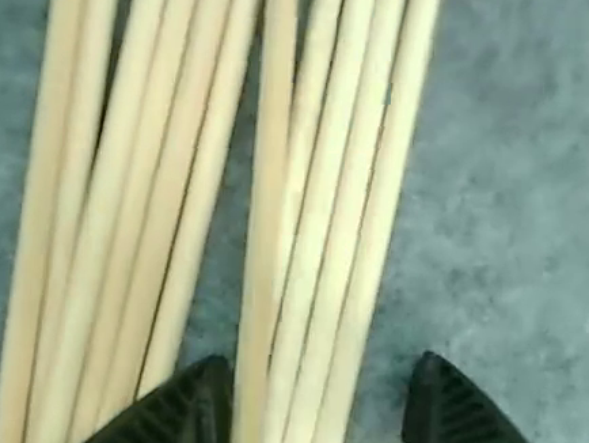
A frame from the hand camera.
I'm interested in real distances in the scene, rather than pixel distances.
Estimate the distance that separates pixel 78,208 and pixel 194,186.
approximately 2.1 centimetres
Find the distance between pixel 78,208 and the camera.
approximately 10.9 centimetres
Distance of the loose chopsticks located at 301,163 from camera < 7.8 centimetres? Yes or no?
no
how far away is pixel 443,382 from the camera in this shot
approximately 10.6 centimetres
Has pixel 116,129 got more than 17 centimetres of space between it and the camera? Yes or no?
no
i need the depth for pixel 581,211
approximately 12.5 centimetres
What's the camera's distance to pixel 14,76?
approximately 11.2 centimetres
